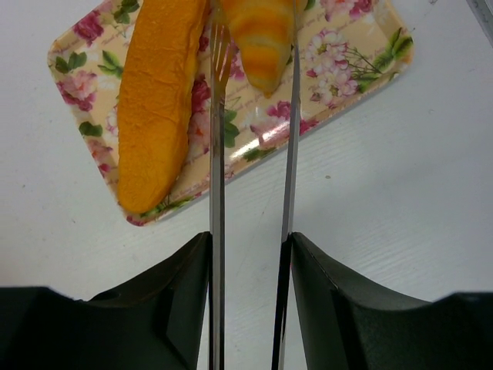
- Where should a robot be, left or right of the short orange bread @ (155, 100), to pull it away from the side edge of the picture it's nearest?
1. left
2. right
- 2.
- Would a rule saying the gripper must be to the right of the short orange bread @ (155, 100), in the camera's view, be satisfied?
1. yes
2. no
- 1.
